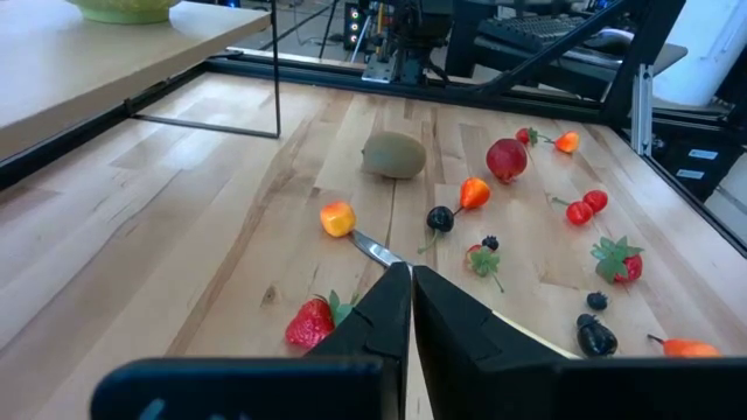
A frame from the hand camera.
vertical fingertip jog to the strawberry at (312,324) in wrist frame ... Down: 9 cm
gap fingertips the kiwi at (392,151) ... 32 cm
the strawberry at (312,324) sideways distance from gripper ... Left: 5 cm
fingertips to the strawberry at (312,324) along approach axis ... 10 cm
